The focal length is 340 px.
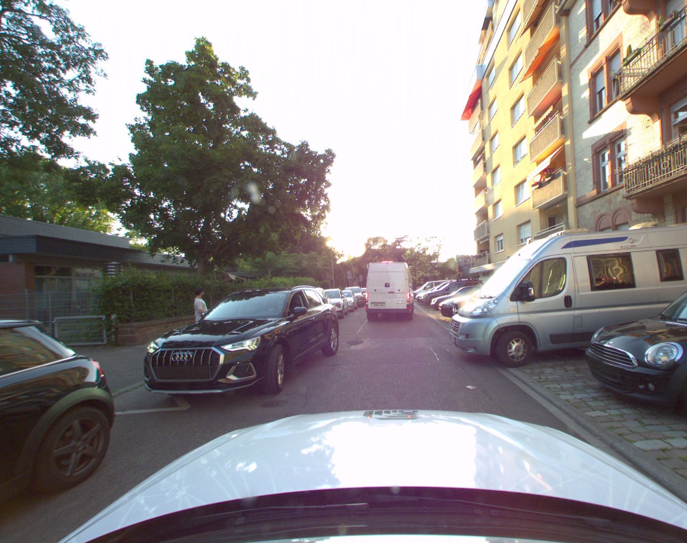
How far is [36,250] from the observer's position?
1508 centimetres

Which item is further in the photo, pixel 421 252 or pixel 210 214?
pixel 421 252

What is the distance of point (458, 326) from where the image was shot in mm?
6429

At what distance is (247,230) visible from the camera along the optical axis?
50.1ft

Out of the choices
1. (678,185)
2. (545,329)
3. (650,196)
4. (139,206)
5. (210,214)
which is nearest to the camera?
(545,329)

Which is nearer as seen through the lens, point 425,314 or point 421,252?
point 425,314

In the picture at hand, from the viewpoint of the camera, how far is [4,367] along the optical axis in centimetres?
303

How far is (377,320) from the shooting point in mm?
15203

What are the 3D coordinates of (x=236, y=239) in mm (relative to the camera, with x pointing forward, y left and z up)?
(15744, 4633, 1373)

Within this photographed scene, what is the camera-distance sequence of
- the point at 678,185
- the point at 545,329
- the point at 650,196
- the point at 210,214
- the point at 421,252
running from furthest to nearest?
the point at 421,252, the point at 210,214, the point at 650,196, the point at 678,185, the point at 545,329

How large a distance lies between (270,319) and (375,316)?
1004 centimetres

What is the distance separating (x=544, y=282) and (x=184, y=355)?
7.00 meters

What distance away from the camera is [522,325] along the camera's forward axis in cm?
603

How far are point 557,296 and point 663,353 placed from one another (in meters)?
2.51

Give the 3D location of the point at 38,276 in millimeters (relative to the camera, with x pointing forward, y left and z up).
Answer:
(16140, 12803, -258)

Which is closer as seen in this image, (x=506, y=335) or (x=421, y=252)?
(x=506, y=335)

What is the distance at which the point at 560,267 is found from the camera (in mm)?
6094

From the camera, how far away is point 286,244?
70.0 ft

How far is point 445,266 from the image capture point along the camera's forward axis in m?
67.3

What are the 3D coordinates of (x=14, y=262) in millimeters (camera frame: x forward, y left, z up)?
(15294, 12960, 337)

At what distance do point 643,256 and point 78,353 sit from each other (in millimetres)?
8245

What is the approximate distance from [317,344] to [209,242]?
1314 centimetres

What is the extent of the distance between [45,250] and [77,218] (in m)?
47.9
